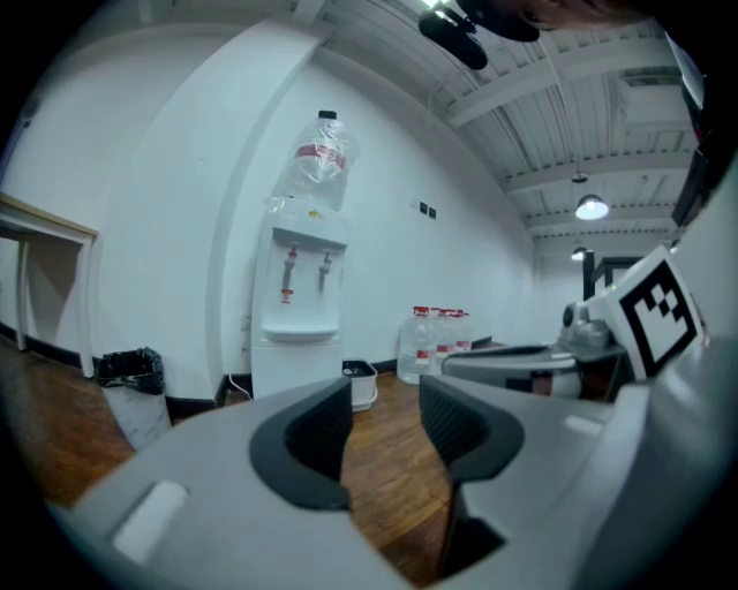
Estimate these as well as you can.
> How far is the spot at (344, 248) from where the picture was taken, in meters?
0.562
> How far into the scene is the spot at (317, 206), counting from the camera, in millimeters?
490
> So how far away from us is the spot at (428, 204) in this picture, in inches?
54.9
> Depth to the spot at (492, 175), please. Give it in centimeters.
240.4
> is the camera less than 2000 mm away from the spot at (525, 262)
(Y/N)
N
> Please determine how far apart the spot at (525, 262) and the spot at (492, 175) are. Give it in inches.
90.2
